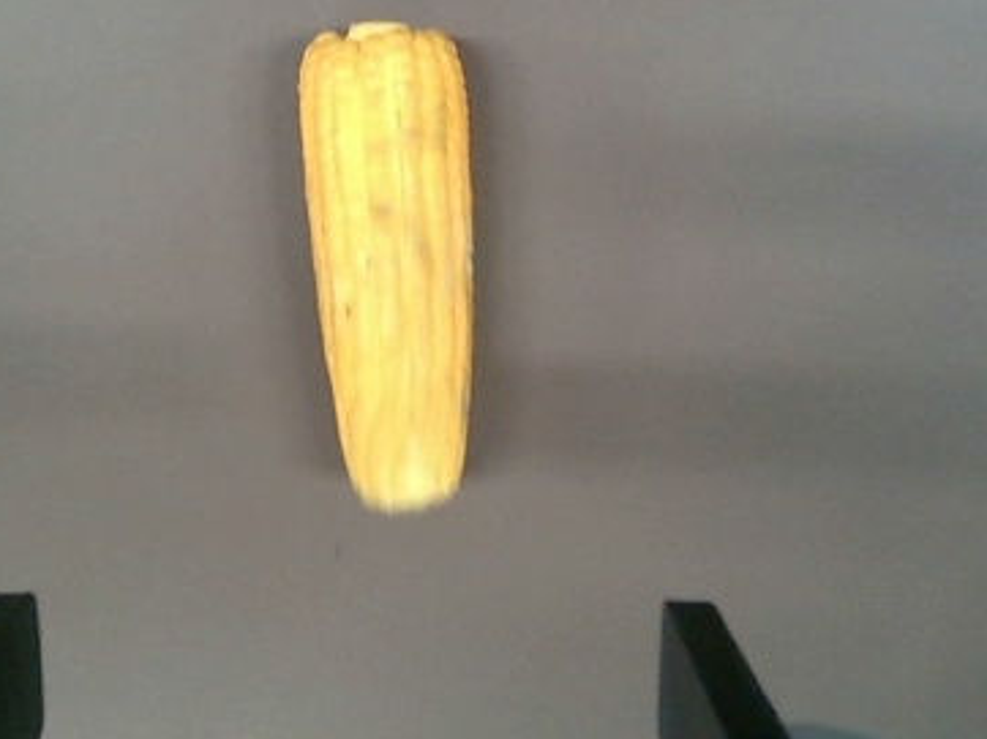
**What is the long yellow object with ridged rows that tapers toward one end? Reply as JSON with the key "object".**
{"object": "ear of corn"}

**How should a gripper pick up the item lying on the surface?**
Close the jaws gently across its narrow width near the middle, then lift it straight up.

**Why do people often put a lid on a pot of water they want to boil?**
The lid traps heat and steam, so the water boils sooner.

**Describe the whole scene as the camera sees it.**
A single yellow cob lies on a plain grey surface, left of centre and in the upper part of the view. Soft shadows fall across the surface. Two dark gripper fingers poke in at the bottom, one at the left edge and one toward the right.

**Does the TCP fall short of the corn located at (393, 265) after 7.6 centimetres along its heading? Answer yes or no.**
Yes

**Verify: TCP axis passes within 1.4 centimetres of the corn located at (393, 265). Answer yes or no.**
No

